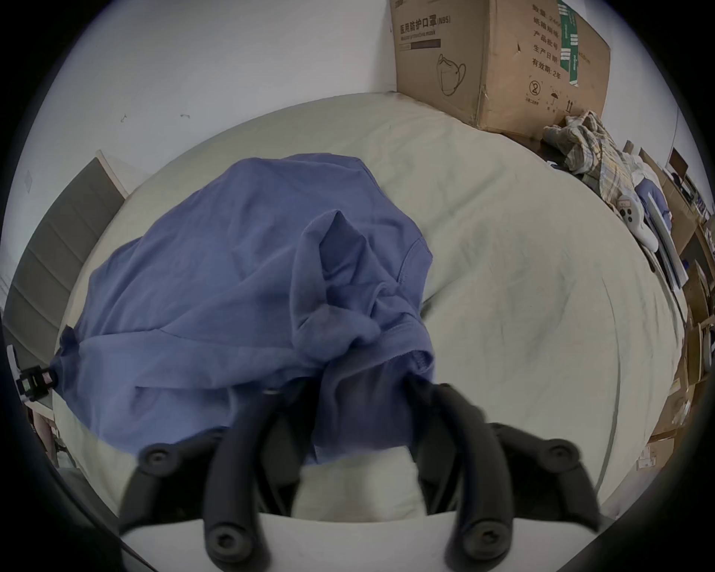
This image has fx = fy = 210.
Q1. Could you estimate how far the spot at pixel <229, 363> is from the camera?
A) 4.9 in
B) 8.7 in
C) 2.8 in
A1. A) 4.9 in

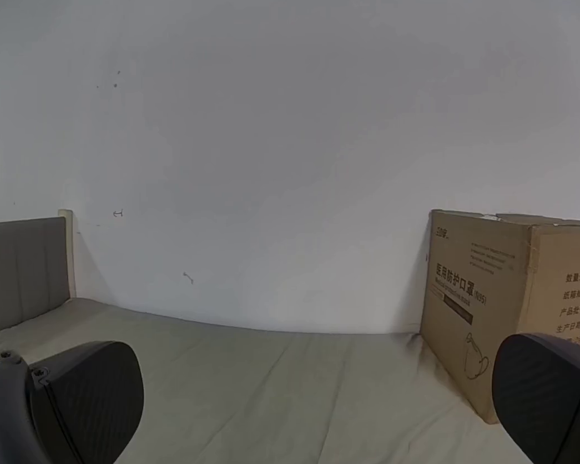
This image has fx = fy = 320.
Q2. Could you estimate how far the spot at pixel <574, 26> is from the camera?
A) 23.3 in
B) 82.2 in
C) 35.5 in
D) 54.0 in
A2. C) 35.5 in

